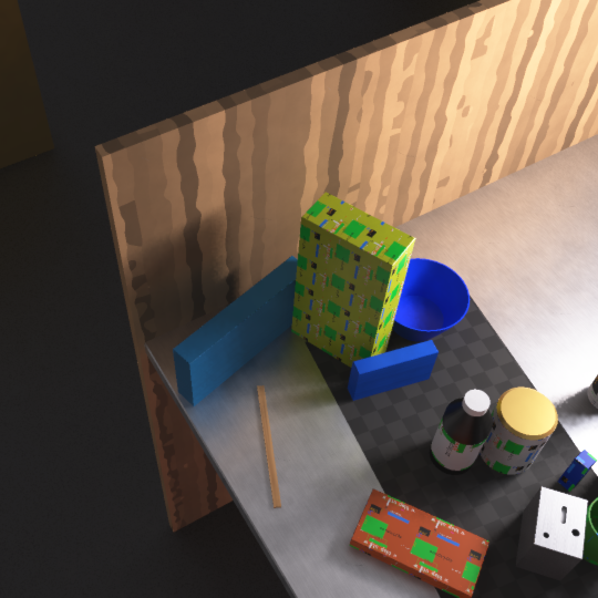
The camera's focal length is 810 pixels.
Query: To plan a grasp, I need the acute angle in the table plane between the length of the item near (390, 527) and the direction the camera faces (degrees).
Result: 70
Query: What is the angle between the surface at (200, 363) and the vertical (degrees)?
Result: 1
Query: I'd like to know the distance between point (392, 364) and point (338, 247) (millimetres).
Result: 197
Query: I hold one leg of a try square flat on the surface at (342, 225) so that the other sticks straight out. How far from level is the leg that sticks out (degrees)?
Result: 90
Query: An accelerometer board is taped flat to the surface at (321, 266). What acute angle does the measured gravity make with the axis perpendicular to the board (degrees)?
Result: 90
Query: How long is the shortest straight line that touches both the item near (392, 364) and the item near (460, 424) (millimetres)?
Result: 87
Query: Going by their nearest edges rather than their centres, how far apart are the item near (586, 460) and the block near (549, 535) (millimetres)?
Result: 46
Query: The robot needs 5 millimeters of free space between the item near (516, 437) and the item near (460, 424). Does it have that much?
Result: Yes.
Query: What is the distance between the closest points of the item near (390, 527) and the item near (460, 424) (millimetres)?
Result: 73
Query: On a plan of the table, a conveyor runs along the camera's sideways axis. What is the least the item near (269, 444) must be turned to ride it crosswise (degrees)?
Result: 13
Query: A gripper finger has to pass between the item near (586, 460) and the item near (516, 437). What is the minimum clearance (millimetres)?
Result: 37
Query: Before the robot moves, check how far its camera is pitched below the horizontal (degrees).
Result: 53
